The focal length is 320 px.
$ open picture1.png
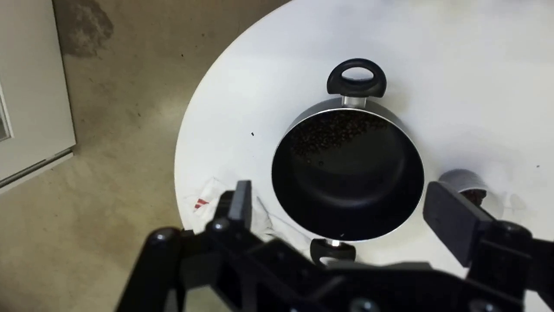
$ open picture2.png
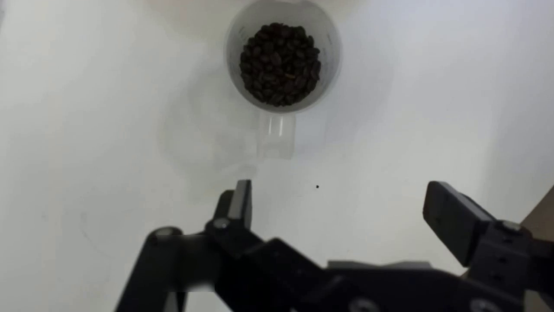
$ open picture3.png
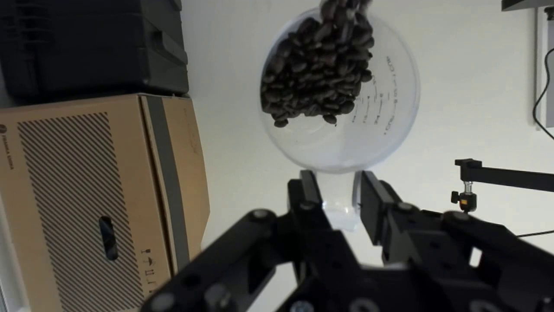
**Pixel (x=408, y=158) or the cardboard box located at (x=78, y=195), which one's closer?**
the cardboard box located at (x=78, y=195)

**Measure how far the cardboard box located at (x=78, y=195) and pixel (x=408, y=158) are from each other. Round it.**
96 cm

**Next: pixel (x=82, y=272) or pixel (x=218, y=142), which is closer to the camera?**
pixel (x=82, y=272)

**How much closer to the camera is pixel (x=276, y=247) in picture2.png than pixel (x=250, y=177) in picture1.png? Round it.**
61 cm

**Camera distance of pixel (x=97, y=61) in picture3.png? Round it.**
68 cm

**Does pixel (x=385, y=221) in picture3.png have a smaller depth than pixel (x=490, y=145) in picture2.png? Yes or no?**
yes

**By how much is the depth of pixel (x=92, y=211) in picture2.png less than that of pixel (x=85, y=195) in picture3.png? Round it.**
27 cm

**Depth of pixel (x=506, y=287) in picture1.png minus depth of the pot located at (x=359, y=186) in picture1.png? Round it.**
-56 cm

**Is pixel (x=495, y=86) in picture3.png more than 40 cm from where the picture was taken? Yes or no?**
yes

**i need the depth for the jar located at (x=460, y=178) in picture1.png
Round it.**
54 cm

